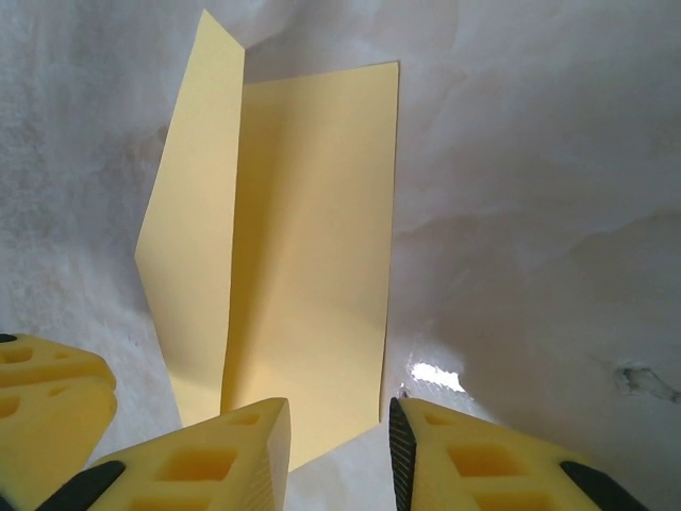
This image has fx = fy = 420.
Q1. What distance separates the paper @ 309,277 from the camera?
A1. Around 12.9 cm.

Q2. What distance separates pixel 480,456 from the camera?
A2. Around 7.1 cm.

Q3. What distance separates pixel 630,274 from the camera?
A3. Around 7.4 cm.

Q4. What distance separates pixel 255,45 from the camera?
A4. Around 12.7 cm.

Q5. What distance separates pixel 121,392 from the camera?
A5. Around 26.3 cm.

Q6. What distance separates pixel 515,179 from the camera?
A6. Around 8.4 cm.

